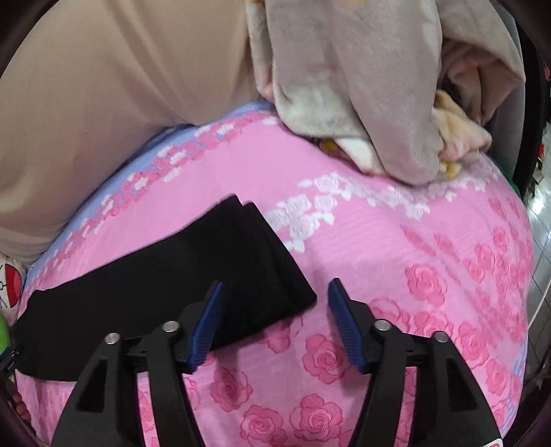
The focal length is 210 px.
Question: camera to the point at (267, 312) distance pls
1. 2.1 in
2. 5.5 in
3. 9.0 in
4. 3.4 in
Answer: 2

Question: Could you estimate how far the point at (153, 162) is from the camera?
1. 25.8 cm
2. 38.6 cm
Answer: 2

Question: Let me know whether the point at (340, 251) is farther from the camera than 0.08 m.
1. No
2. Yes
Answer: 2

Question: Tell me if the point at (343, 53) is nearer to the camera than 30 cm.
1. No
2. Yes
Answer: 2

